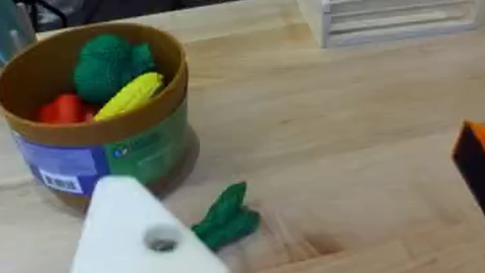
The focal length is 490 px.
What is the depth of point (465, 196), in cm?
37.0
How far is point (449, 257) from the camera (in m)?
0.33
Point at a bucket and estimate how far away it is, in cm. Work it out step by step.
Pixel: (138, 145)
Endpoints: (12, 129), (185, 99)
Size in the image = sqrt((185 - 12)^2 + (129 - 99)^2) = 176 px
True size ≈ 11.7 cm
Distance from the camera = focal length * true size / size in the image = 490 * 11.7 / 176 = 32.6 cm
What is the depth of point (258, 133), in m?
0.44
